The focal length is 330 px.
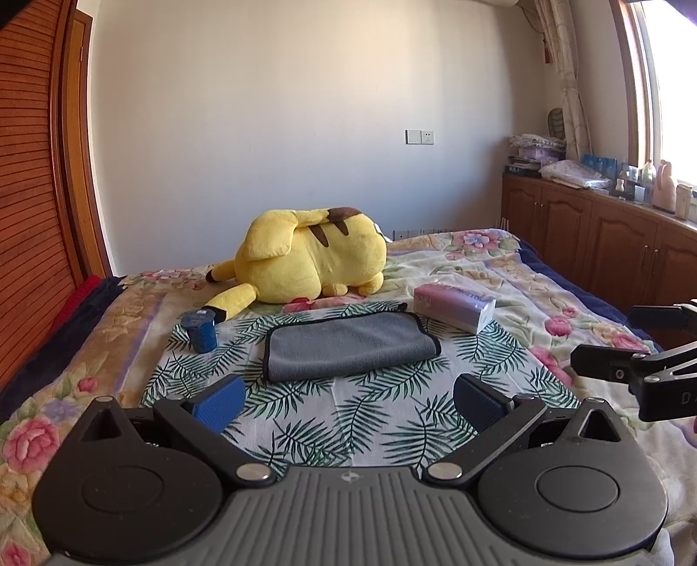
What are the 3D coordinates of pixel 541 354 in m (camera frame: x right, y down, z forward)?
(0.375, 0.104, 0.558)

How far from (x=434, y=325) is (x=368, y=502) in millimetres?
614

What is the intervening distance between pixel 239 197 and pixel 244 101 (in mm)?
539

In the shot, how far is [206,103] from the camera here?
1.361 meters

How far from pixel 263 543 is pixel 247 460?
0.025 metres

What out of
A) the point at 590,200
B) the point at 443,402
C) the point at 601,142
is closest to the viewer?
the point at 443,402

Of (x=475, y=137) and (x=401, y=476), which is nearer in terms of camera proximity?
(x=401, y=476)

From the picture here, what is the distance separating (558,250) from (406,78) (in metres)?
1.267

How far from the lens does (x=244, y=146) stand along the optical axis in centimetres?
151.7

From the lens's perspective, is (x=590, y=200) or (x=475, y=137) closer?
(x=590, y=200)

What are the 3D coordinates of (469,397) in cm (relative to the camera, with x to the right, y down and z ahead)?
(4.6, 3.8, 11.9)

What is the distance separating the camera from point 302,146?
158.2cm

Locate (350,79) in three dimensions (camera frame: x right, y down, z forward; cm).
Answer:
(-1.1, -120.0, 145.6)

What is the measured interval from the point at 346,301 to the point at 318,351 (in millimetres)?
247

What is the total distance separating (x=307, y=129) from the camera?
1.541 m

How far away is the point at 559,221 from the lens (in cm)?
141.2

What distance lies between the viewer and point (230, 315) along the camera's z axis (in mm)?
691

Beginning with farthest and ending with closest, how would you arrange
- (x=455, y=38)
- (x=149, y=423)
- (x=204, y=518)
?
1. (x=455, y=38)
2. (x=149, y=423)
3. (x=204, y=518)

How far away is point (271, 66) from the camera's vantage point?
1.343m

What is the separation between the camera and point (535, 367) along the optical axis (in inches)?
19.56

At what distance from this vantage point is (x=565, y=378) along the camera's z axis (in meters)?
0.482
